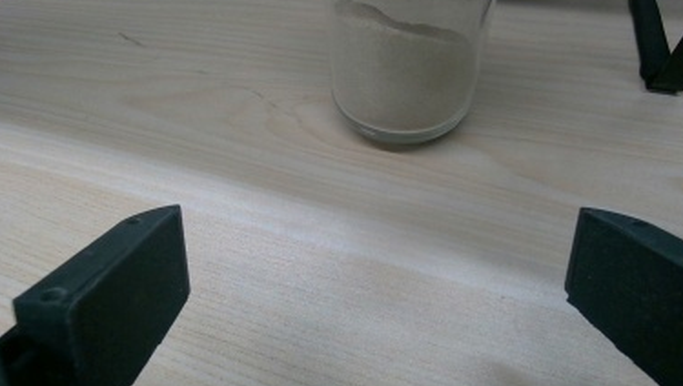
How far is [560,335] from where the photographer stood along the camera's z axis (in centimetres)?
13.6

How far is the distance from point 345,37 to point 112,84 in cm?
15.8

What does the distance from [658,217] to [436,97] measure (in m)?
0.104

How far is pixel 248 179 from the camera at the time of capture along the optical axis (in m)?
0.185

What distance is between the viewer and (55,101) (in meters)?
0.228

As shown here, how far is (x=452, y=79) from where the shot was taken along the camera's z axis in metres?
0.169

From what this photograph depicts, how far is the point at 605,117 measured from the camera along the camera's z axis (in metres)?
0.201

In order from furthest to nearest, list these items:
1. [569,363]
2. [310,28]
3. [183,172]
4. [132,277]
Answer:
[310,28]
[183,172]
[569,363]
[132,277]

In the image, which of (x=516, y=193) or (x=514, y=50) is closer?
(x=516, y=193)

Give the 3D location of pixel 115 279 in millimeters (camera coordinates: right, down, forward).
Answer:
(-36, 14, 63)

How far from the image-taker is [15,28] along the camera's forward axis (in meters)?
0.287

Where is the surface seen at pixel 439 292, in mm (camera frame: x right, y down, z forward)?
(36, 37, 147)

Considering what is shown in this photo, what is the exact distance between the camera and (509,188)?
0.577 ft

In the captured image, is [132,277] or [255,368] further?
[255,368]

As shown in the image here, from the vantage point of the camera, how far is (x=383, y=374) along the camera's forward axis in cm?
13.0

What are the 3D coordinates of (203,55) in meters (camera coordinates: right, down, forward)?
(-0.089, -0.088, 0.252)

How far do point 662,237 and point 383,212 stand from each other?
0.103 m

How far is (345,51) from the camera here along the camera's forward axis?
168 mm

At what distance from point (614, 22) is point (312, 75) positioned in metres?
0.200

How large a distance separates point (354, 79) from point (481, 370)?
12.4cm

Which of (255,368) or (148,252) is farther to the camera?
(255,368)

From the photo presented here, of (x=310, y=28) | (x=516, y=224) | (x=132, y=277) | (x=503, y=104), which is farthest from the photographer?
(x=310, y=28)

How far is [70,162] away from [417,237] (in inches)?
6.82
